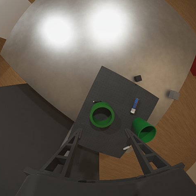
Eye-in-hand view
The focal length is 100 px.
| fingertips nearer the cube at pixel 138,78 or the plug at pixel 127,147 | the cube |
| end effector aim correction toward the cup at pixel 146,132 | right by 20 centimeters; down by 15 centimeters |
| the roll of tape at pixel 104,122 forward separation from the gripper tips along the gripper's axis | 26 centimeters |
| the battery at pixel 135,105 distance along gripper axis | 26 centimeters |
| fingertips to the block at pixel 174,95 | 43 centimeters |
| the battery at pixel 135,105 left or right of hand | right |
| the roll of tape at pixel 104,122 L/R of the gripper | right |
